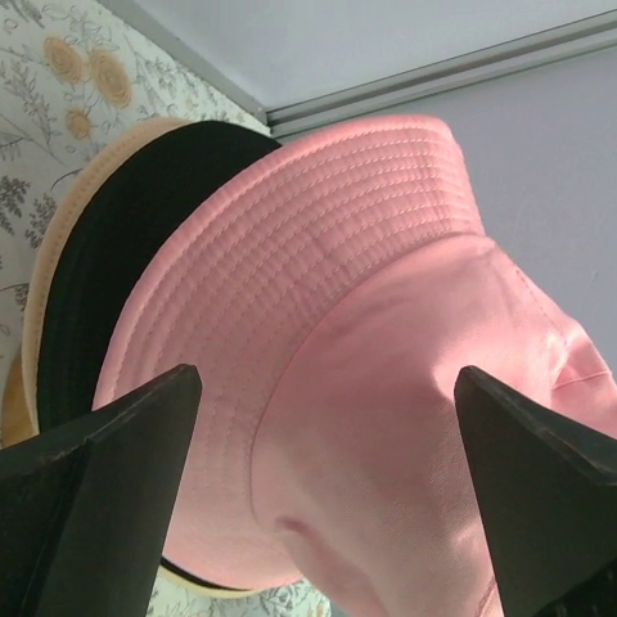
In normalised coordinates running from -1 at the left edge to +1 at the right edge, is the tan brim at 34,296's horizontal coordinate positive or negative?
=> negative
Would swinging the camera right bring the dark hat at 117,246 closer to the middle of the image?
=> no
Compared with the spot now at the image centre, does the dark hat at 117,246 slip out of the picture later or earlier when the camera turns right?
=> earlier
